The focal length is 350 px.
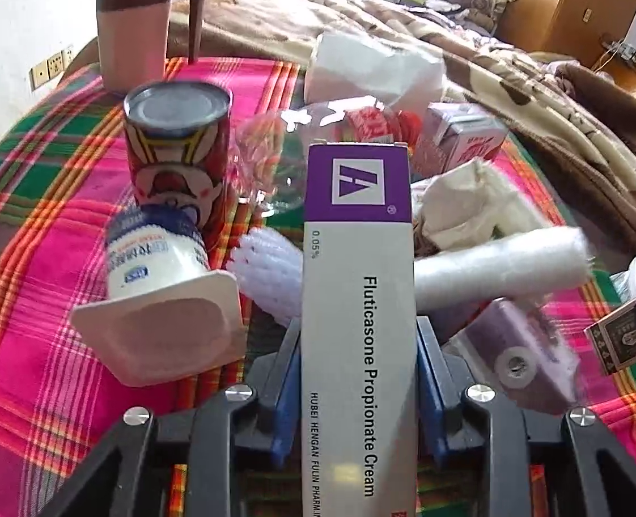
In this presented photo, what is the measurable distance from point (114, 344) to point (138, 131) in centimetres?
8.3

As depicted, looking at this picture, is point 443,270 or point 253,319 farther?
point 253,319

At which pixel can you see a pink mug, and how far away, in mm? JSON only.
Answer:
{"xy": [132, 27], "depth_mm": 241}

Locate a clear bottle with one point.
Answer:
[301,147]

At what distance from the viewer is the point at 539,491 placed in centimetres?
11.9

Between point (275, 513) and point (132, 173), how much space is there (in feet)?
0.516

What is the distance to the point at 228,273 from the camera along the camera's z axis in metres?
0.114

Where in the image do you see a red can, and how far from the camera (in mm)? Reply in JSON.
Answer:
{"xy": [176, 152], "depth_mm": 130}

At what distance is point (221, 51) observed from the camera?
0.475 metres

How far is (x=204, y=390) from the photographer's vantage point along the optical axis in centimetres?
14.2

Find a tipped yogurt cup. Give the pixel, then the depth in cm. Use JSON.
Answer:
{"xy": [157, 295], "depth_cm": 10.2}

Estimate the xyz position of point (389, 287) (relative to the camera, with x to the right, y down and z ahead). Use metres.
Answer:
(0.021, 0.009, 0.102)

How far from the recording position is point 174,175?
0.453ft

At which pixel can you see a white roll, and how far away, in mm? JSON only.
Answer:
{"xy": [497, 265], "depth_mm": 118}

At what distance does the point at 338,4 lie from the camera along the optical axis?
93.9cm

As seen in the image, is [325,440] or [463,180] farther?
[463,180]

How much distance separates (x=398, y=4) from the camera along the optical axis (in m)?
1.804

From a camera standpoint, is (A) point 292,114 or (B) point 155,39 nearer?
(A) point 292,114

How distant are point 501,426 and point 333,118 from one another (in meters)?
0.186

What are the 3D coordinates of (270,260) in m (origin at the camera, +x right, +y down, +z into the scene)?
(-0.021, 0.001, 0.152)

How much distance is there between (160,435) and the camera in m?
0.070

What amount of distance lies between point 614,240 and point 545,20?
5.760ft
